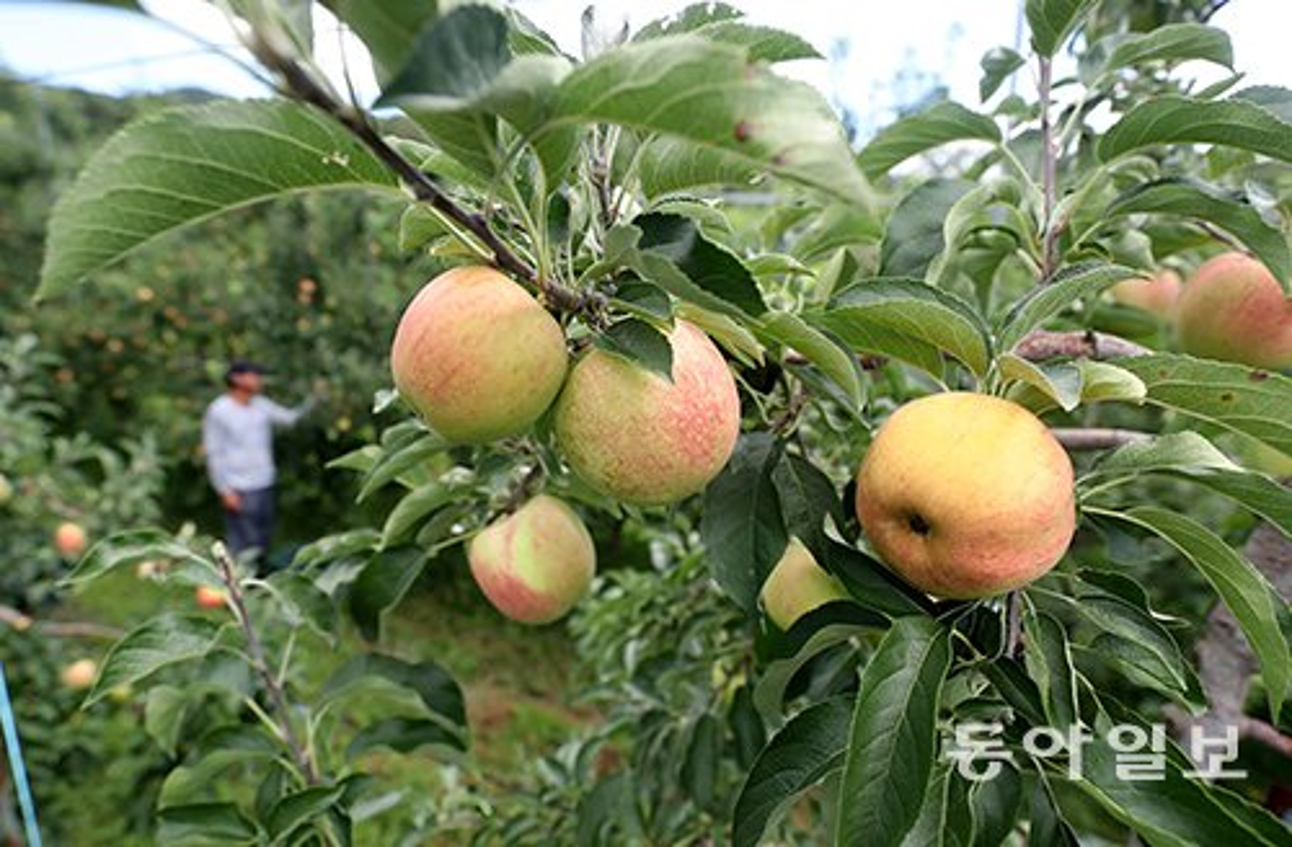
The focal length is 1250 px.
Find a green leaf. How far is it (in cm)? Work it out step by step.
Pixel: (195, 179)
Endpoints: (50, 225), (342, 130)
Span in the image = √((342 - 50)² + (225 - 130)²) = 307 px
True span ≈ 9.7 cm
Depth = focal length · true span / span in the image = 1250 · 9.7 / 307 = 39.5 cm
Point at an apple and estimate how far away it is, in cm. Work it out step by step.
Pixel: (967, 497)
Endpoints: (861, 466), (1073, 525)
Span in the image = √((1073 - 861)² + (525 - 466)²) = 220 px
True span ≈ 8.2 cm
Depth = focal length · true span / span in the image = 1250 · 8.2 / 220 = 46.6 cm
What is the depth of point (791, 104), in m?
0.352
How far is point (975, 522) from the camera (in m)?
0.457
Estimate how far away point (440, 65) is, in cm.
34.5
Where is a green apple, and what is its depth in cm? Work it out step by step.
Pixel: (649, 422)
Endpoints: (562, 450), (737, 393)
Span in the image = √((737 - 562)² + (450 - 393)²) = 184 px
True span ≈ 6.9 cm
Depth = focal length · true span / span in the image = 1250 · 6.9 / 184 = 46.9 cm
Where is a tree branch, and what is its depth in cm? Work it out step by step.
Pixel: (417, 179)
Endpoints: (254, 45), (590, 311)
Span in the image = √((590 - 254)² + (311 - 45)²) = 429 px
True span ≈ 12.7 cm
Depth = focal length · true span / span in the image = 1250 · 12.7 / 429 = 37.0 cm
